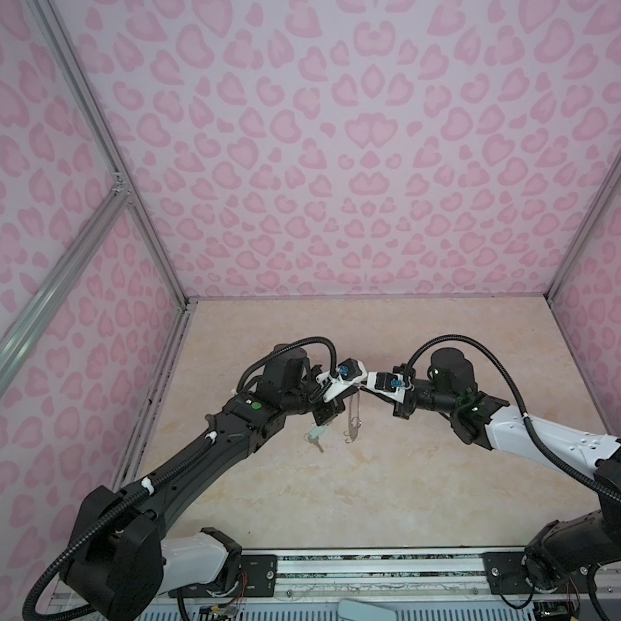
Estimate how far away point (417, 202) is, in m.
1.026
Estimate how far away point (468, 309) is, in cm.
121.0
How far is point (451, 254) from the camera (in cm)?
115.5
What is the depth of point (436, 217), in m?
1.060
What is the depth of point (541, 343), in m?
1.123
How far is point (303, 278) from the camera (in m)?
1.217
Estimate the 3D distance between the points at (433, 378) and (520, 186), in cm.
61.3
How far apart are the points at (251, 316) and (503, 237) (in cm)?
78.1
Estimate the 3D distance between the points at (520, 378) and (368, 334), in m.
0.435
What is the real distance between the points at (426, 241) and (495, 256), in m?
0.224
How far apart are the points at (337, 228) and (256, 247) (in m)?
0.245
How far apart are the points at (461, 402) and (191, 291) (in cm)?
94.8
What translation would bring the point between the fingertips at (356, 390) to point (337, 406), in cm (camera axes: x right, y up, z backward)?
-3.6, -1.5, 9.4
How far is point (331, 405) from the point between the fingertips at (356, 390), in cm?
10.9
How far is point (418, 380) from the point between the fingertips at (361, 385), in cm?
12.4
